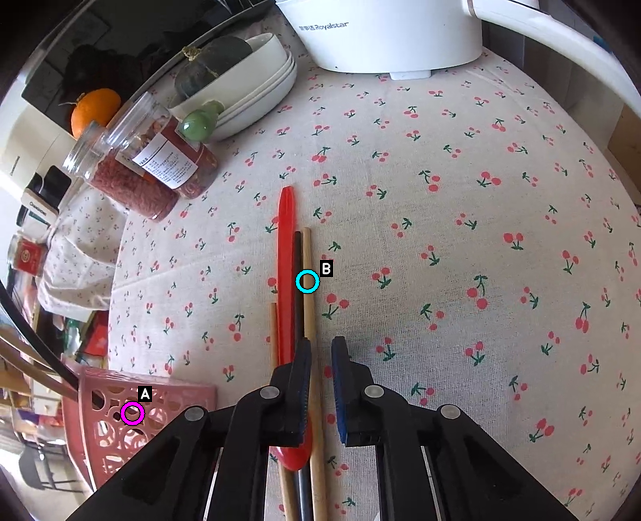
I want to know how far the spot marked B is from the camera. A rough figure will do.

~14 centimeters.

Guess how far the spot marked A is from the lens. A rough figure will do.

~9 centimeters.

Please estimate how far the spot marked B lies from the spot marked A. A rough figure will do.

~13 centimeters.

